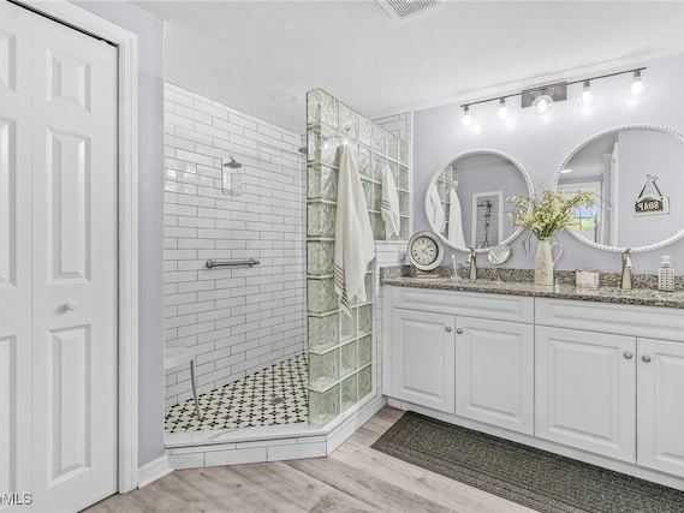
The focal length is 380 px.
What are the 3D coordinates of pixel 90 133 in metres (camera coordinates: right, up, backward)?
(-1.13, 0.55, -1.67)

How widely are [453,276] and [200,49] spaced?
234cm

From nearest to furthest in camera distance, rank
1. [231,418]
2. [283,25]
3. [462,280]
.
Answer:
[283,25] → [231,418] → [462,280]

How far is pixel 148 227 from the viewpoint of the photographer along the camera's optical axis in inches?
74.2

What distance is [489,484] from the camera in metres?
1.93

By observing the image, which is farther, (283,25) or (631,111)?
(631,111)

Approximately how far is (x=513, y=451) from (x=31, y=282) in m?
2.60

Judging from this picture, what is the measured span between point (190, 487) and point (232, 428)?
15.7 inches

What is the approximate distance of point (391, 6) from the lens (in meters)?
1.84

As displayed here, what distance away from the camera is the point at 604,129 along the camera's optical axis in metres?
2.51

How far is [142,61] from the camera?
73.0 inches

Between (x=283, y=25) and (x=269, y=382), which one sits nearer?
(x=283, y=25)

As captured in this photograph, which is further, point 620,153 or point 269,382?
point 269,382

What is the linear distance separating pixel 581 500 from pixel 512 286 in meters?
1.14

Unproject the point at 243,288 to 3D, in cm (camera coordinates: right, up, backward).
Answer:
(-86, -28, -326)

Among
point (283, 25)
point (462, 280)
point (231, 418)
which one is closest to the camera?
point (283, 25)

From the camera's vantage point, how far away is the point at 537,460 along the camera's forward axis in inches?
84.4

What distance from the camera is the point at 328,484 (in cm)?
192

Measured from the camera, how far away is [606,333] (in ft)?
6.58

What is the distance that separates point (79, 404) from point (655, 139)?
11.3ft

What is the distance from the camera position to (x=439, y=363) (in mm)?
2544

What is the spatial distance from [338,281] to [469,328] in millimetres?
906

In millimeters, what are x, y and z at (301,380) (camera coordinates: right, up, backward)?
(-347, -1042, -3174)
